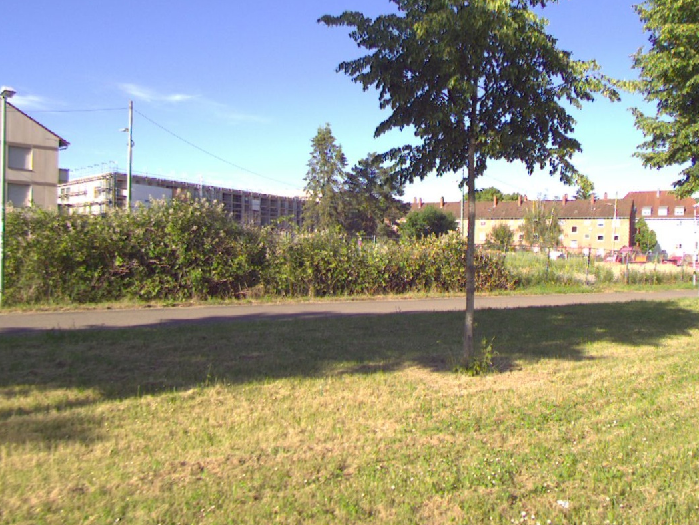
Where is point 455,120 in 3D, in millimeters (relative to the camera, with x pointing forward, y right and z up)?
(9753, 1573, 2009)

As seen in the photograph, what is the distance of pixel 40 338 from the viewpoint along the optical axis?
976cm

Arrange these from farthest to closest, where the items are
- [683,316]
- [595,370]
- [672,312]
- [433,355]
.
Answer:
[672,312] > [683,316] > [433,355] > [595,370]

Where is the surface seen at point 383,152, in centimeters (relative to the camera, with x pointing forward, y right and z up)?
(1032, 54, 164)

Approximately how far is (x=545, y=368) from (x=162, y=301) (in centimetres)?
996

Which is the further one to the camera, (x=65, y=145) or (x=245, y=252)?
(x=65, y=145)

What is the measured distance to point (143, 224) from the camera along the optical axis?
16.9 m

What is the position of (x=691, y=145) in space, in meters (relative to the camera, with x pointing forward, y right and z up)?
(16.43, 8.51, 2.80)

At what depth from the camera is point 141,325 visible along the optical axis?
1147 centimetres

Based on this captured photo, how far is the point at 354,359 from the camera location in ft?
30.5

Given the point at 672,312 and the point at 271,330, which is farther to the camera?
the point at 672,312

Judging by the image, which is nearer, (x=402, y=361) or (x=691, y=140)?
(x=402, y=361)

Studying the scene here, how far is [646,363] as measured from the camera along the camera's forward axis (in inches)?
387

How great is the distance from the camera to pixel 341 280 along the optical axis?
20.8m

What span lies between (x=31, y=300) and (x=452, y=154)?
1009cm

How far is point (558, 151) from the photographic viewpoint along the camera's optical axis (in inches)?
371

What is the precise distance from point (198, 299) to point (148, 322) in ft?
13.3

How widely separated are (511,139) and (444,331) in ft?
15.7

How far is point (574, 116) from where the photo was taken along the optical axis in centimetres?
954

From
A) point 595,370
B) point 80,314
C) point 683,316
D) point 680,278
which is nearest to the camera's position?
point 595,370

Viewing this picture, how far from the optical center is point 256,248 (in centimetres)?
1902

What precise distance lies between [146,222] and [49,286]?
3058 millimetres

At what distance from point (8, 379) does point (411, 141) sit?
6297 mm
